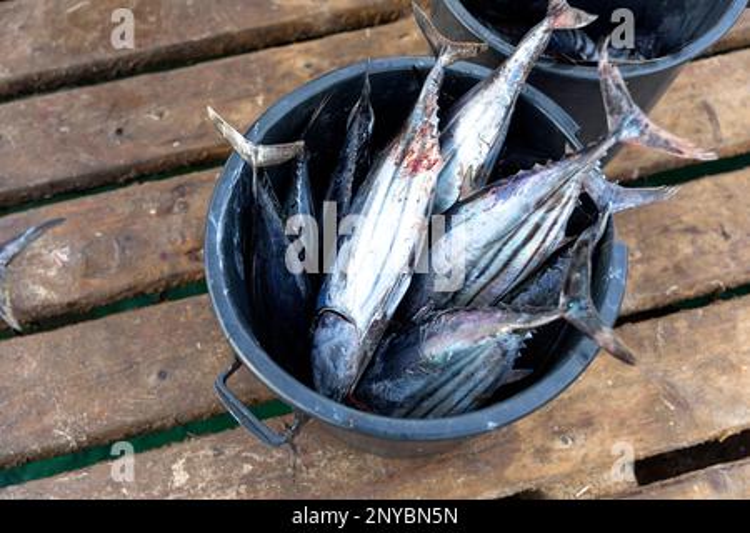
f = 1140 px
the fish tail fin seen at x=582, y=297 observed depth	119.5 centimeters
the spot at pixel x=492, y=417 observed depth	120.8 centimeters
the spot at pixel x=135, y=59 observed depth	179.2 centimeters
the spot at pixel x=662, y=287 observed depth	164.5 centimeters
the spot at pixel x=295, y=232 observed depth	135.5 centimeters
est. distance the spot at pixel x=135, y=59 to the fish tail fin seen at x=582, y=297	91.3 centimeters
